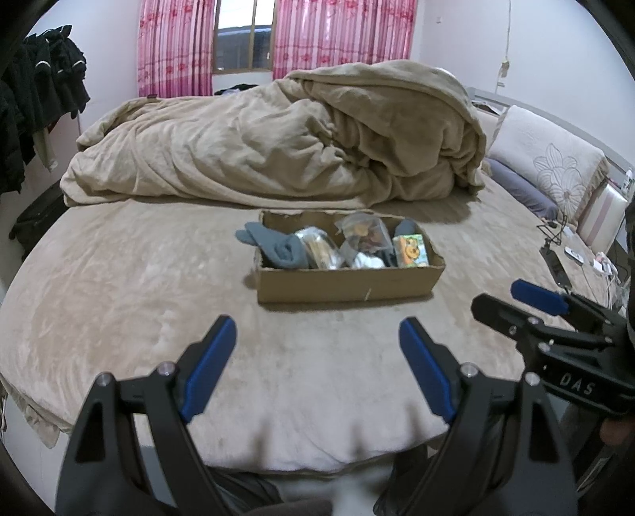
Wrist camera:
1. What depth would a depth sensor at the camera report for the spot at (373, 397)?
around 23.4 centimeters
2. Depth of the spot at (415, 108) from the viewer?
around 36.0 centimeters
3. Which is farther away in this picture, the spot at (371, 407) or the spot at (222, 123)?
the spot at (222, 123)
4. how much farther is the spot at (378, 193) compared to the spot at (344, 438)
around 33.7 centimeters
